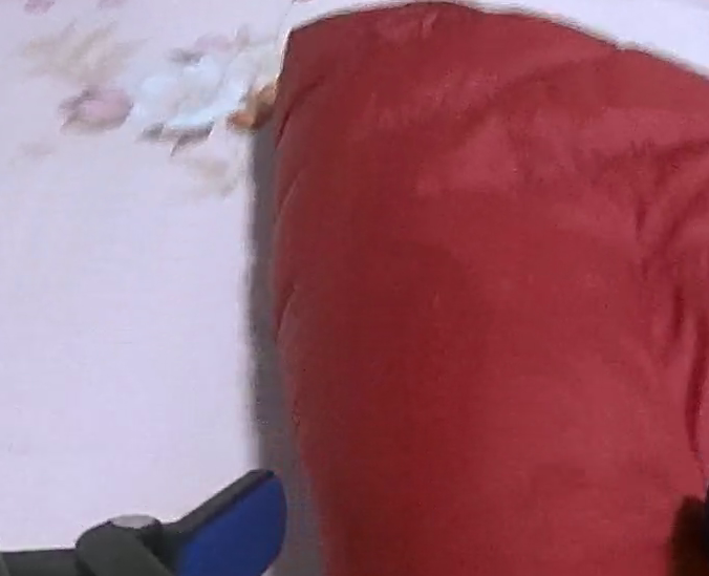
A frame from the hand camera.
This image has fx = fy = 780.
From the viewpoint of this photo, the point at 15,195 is 30 cm away.
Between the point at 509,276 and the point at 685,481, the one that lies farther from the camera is the point at 509,276.
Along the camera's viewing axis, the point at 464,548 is 14 cm out.
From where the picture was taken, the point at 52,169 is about 32 cm away.
